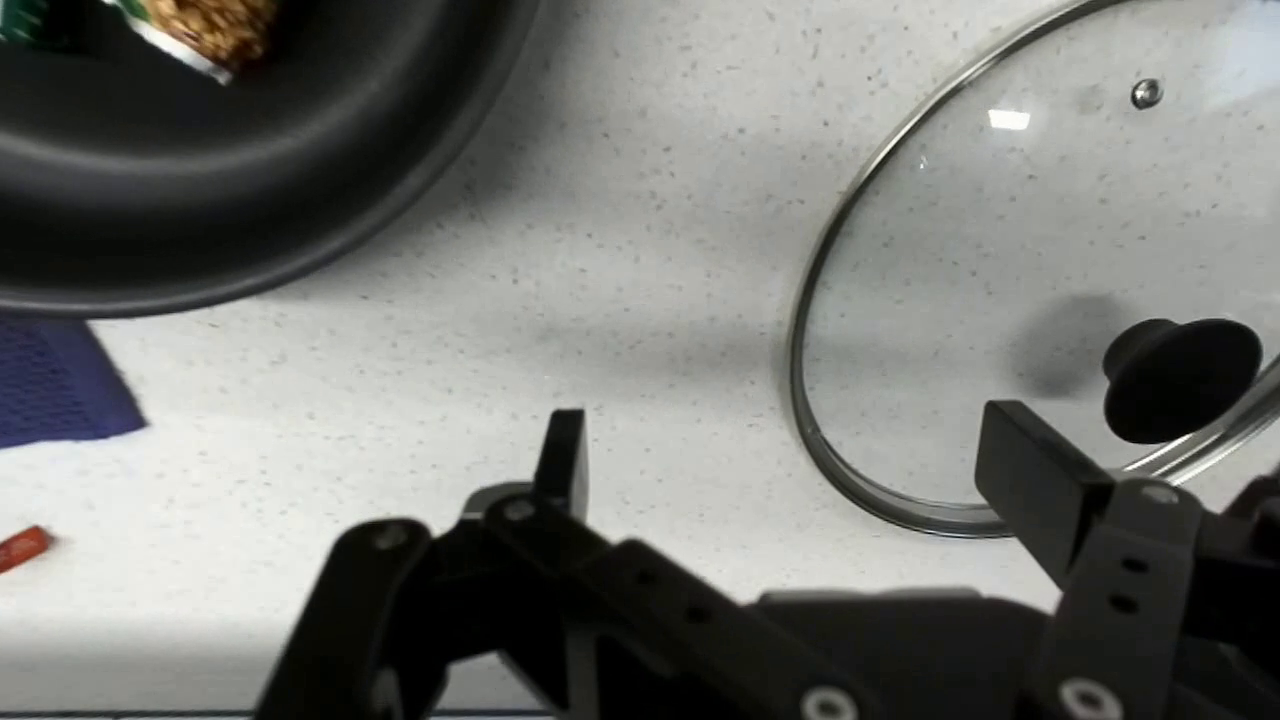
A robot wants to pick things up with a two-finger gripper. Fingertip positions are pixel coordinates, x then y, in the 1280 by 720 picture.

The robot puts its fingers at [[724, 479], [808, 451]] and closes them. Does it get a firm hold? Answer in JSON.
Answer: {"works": false, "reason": "finger_hits_object"}

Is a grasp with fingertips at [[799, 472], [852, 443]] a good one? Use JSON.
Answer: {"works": true}

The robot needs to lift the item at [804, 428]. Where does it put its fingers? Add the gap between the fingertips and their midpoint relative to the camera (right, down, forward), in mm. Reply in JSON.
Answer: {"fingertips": [[772, 455], [857, 422]], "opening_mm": 44, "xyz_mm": [82, 43, 354]}

